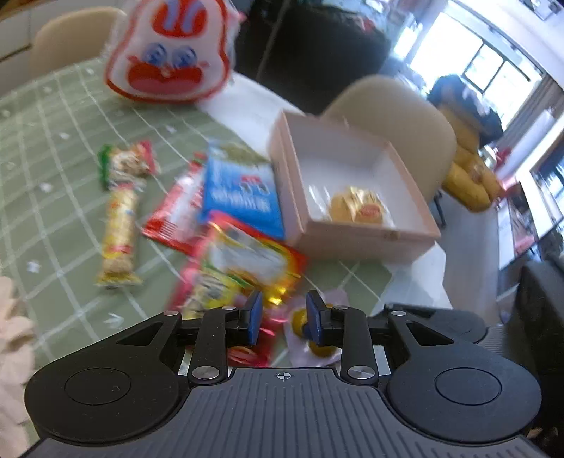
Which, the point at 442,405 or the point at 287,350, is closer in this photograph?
the point at 442,405

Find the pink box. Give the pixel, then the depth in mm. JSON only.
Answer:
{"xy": [370, 247], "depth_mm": 289}

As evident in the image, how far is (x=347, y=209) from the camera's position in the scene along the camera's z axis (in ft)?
0.95

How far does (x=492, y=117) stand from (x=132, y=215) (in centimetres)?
254.1

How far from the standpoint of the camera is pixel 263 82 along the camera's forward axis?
224.9 centimetres

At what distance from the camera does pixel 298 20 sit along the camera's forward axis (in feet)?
5.47

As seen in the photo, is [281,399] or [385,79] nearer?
[281,399]

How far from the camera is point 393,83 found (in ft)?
2.10

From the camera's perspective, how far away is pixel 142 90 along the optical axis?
32.4cm

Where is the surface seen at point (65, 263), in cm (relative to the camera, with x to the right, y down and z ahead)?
(-21.1, 3.0, 19.0)

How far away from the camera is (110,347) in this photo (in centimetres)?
6.2

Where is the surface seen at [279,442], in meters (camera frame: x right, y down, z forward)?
(-0.001, 0.040, 0.039)

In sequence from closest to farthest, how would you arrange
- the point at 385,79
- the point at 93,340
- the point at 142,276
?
the point at 93,340
the point at 142,276
the point at 385,79

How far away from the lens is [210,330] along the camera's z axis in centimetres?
8.0

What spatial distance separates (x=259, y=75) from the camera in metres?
2.21

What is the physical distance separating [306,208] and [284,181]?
0.07m

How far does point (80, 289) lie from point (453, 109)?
240.2cm

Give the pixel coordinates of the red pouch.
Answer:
[247, 257]

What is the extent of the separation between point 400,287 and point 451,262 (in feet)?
5.97
